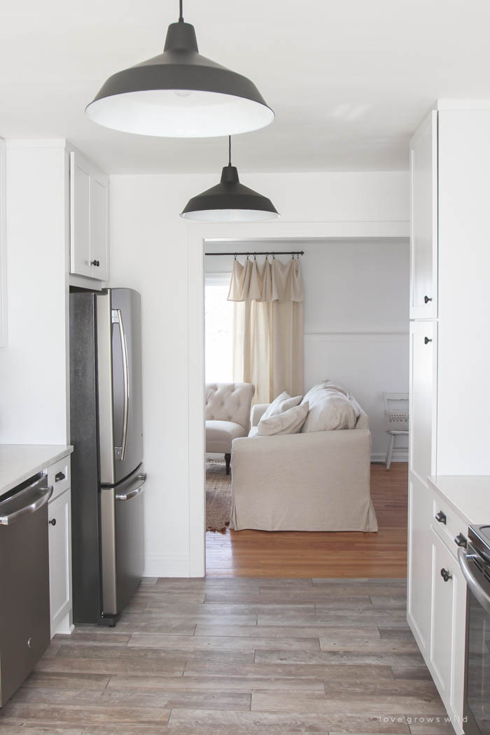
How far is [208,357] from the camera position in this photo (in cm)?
767

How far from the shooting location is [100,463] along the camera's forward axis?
3.35 m

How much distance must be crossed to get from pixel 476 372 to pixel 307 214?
1.64m

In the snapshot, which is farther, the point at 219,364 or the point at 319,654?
the point at 219,364

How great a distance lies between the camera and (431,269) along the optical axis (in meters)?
2.78

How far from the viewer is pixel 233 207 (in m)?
2.63

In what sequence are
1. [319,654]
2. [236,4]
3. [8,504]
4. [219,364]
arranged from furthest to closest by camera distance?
1. [219,364]
2. [319,654]
3. [8,504]
4. [236,4]

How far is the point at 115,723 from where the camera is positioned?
250 cm

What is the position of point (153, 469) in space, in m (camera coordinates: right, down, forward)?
(-0.57, 0.64, 4.05)

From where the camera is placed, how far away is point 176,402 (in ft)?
13.2

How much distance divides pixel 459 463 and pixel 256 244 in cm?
515

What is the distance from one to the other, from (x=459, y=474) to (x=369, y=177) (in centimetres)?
199

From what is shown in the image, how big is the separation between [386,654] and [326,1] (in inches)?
106

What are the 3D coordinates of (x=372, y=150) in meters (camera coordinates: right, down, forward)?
(0.68, -1.16, 3.46)

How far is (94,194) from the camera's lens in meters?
3.68

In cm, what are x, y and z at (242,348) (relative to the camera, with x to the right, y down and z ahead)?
(-3, -21, 743)

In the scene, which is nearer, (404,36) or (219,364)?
(404,36)

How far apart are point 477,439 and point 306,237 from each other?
1.75 metres

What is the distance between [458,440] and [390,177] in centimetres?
186

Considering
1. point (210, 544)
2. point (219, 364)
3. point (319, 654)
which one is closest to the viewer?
point (319, 654)

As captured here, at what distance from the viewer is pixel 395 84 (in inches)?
99.5

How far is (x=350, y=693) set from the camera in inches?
106

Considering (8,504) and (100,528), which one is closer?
(8,504)
